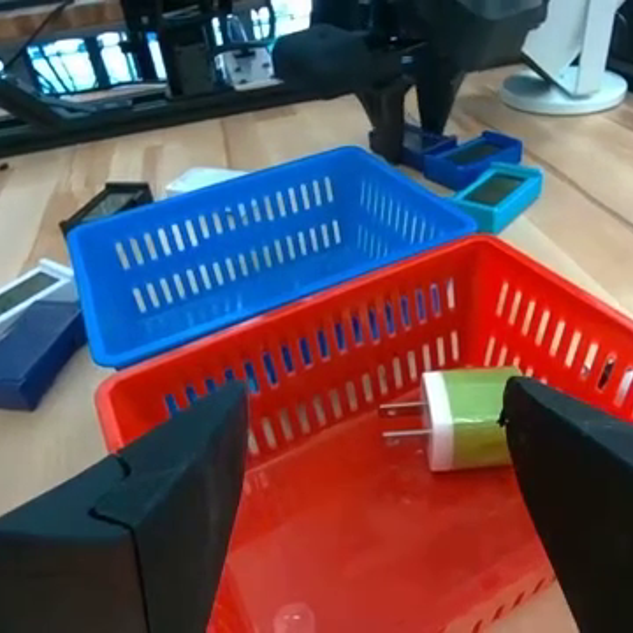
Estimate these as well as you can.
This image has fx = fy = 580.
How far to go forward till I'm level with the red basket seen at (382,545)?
about 5.4 centimetres
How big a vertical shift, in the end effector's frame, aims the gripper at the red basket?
down by 8.1 centimetres
